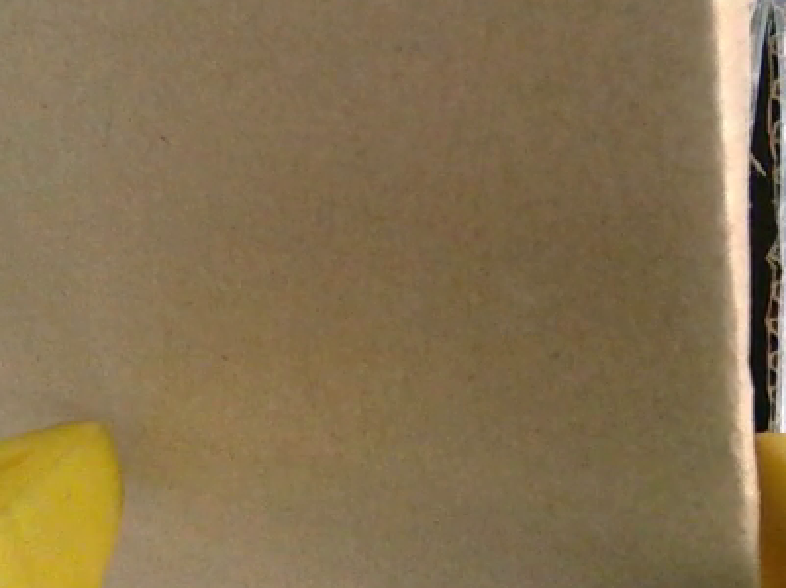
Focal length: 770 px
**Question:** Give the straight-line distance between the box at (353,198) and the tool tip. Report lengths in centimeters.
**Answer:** 3.9 cm.

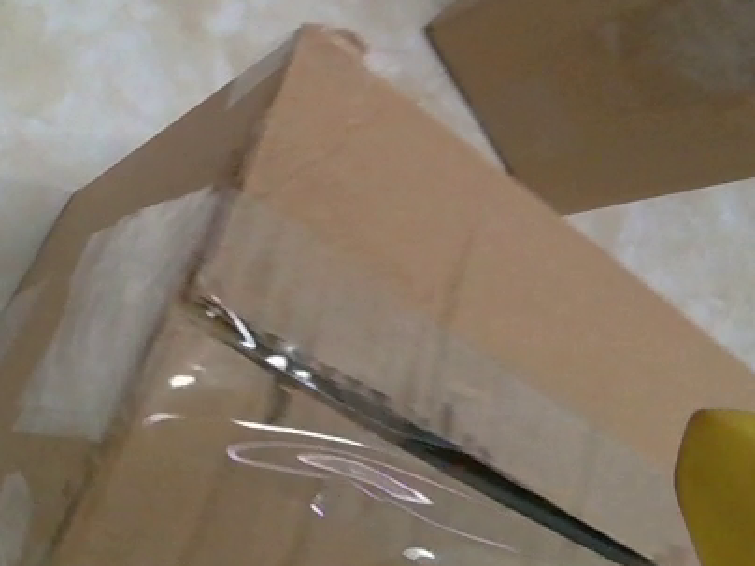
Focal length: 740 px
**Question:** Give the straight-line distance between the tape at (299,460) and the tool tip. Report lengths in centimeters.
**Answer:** 4.2 cm.

